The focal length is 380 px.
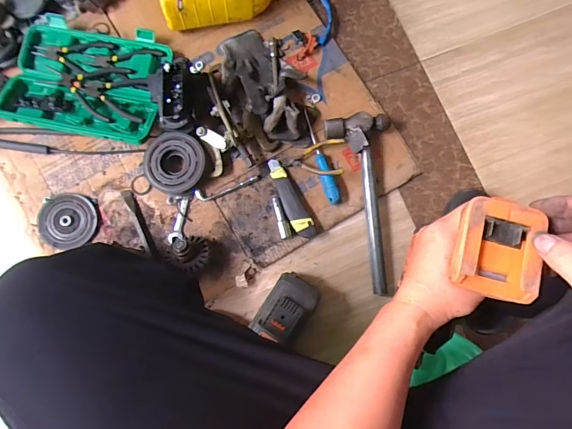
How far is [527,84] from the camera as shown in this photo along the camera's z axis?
30.01 inches

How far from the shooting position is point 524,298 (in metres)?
0.298

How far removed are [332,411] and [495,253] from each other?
0.183 metres

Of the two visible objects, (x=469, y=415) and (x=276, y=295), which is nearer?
(x=469, y=415)

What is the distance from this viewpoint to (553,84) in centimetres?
75.9

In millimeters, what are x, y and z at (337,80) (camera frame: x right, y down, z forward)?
(103, -267, 760)

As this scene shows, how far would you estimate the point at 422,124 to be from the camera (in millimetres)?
747

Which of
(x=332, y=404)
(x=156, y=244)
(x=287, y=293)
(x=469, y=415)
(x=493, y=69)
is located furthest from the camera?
(x=493, y=69)

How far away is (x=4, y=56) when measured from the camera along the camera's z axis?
0.780 m

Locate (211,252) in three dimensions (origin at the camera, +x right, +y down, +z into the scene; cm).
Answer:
(-13.7, 7.0, 69.0)

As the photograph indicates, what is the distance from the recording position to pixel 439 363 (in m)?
0.480

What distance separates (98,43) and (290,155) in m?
0.460

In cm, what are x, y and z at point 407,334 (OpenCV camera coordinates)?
(10.2, 10.1, 31.8)

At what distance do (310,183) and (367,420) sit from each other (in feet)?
1.571

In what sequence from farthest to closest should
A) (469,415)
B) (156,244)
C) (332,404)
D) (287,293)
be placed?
(156,244), (287,293), (469,415), (332,404)

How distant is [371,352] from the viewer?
316 millimetres

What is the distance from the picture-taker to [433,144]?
0.737m

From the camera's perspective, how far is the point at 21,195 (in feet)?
2.347

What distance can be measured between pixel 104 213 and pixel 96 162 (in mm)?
108

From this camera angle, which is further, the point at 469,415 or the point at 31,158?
the point at 31,158

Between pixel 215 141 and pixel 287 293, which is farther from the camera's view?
pixel 215 141

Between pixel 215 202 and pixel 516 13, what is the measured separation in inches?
28.80

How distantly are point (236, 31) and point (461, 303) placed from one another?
0.678m
